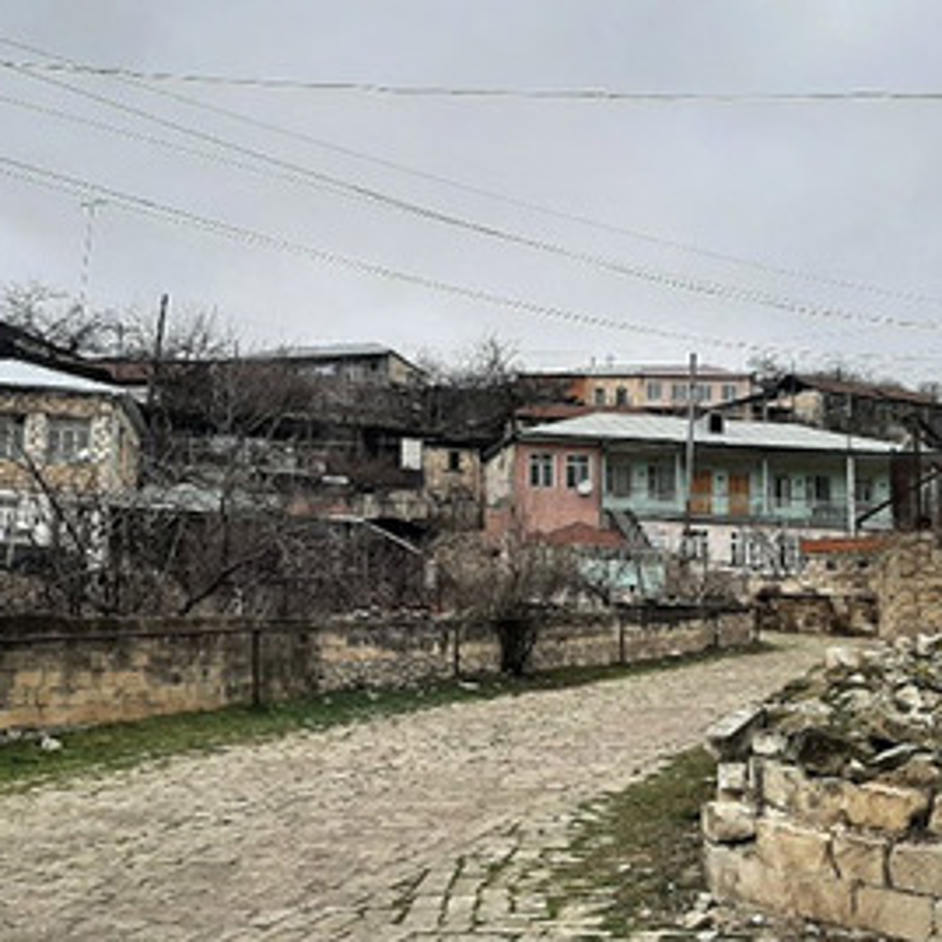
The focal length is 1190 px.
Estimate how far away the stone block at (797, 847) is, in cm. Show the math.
Edge pixels: (756, 844), (831, 856)
Real span ≈ 32.5 cm
Span in pixels = √((831 − 756)² + (856 − 844)²) = 76 px
Depth = focal length × real span / span in pixels = 1190 × 32.5 / 76 = 508.9 cm
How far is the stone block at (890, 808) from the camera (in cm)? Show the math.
Edge pixels: (842, 801), (926, 815)
Real span ≈ 34.3 cm
Span in pixels = √((926 − 842)² + (815 − 801)²) = 85 px
Depth = focal length × real span / span in pixels = 1190 × 34.3 / 85 = 480.2 cm
